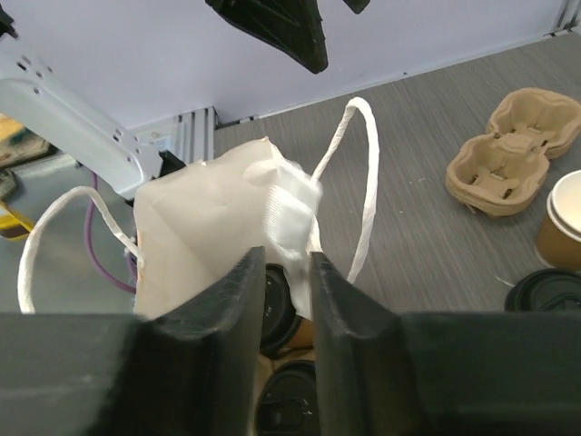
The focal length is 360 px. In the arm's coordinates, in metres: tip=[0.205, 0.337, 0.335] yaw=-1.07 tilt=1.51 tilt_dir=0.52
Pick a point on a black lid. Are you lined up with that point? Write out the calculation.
Black lid: pixel (287, 409)
Spot straight below the gripper: (346, 397)
Error right in the image ≈ -0.042 m
Error up in the image ≈ -0.027 m
Image right, in the arm's axes = (cos(yaw), sin(yaw)) = (cos(-1.07), sin(-1.07)) = (0.480, -0.877)
Image up, in the arm's axes = (-sin(yaw), cos(yaw)) = (0.877, 0.480)
Move = error right · image right + error up · image up = -0.042 · (0.480, -0.877) + (-0.027) · (0.877, 0.480) = (-0.044, 0.024) m
New position = tip + move = (0.205, 0.337) + (-0.044, 0.024) = (0.161, 0.361) m
Length of the move = √((-0.044)² + 0.024²) = 0.050 m
Lined up (within 0.02 m)? 0.050 ≥ 0.02, so no
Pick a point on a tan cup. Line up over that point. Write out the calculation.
Tan cup: pixel (559, 233)
Spot straight below the gripper: (346, 397)
Error right in the image ≈ 0.239 m
Error up in the image ≈ 0.133 m
Image right, in the arm's axes = (cos(yaw), sin(yaw)) = (cos(-1.07), sin(-1.07)) = (0.480, -0.877)
Image up, in the arm's axes = (-sin(yaw), cos(yaw)) = (0.877, 0.480)
Move = error right · image right + error up · image up = 0.239 · (0.480, -0.877) + 0.133 · (0.877, 0.480) = (0.231, -0.146) m
New position = tip + move = (0.205, 0.337) + (0.231, -0.146) = (0.436, 0.191) m
Length of the move = √(0.231² + (-0.146)²) = 0.273 m
Lined up before moving (within 0.02 m)? 0.273 ≥ 0.02, so no
